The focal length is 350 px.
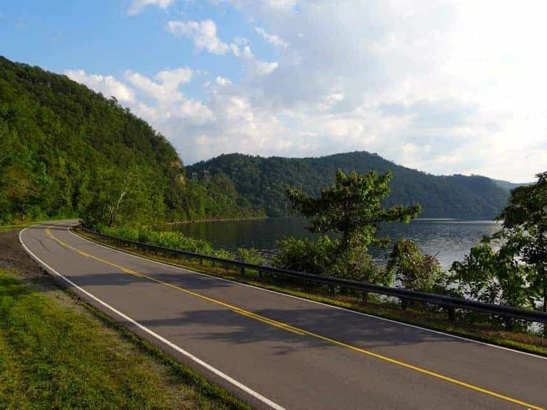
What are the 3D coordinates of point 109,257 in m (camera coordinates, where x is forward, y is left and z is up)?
(26.39, 12.09, -3.90)

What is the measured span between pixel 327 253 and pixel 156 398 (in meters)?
14.8

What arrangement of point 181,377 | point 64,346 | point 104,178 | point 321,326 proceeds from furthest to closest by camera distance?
point 104,178
point 321,326
point 64,346
point 181,377

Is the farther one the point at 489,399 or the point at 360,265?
the point at 360,265

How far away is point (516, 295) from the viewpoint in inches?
534

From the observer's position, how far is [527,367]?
773 centimetres

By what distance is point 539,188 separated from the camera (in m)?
14.4

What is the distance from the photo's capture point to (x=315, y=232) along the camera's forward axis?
69.7 feet

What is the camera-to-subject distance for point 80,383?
706cm

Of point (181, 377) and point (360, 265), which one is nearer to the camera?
point (181, 377)

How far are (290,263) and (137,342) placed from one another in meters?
12.8

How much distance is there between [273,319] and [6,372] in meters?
6.83

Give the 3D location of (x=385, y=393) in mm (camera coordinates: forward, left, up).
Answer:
(6556, -2134, -3587)

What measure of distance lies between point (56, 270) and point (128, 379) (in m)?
15.7

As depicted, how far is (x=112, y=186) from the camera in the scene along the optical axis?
53937mm

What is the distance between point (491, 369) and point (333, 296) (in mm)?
8371

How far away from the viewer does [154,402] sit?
6.41m

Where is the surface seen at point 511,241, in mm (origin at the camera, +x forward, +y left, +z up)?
(14844, -10377, -1582)

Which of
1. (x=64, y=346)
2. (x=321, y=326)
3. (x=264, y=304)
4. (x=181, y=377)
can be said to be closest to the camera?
(x=181, y=377)

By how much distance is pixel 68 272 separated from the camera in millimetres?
19625

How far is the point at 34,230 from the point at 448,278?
50.9 metres

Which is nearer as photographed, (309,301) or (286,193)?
(309,301)

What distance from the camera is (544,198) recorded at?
14.3 metres
